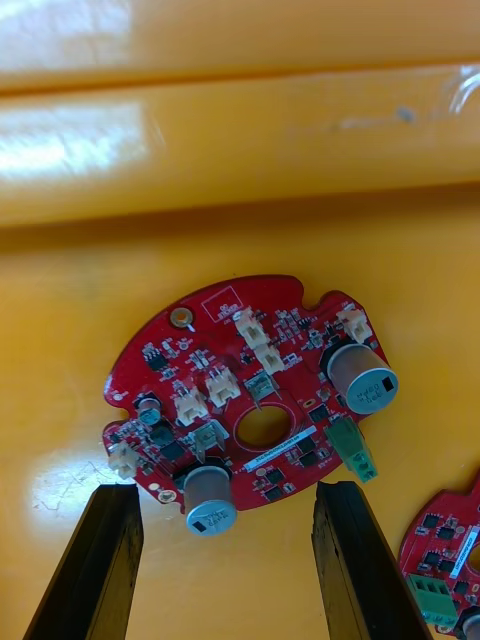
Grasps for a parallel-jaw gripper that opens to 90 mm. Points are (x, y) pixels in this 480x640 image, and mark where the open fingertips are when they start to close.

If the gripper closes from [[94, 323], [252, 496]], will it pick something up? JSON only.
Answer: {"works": true}

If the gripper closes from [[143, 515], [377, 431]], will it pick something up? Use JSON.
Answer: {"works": true}

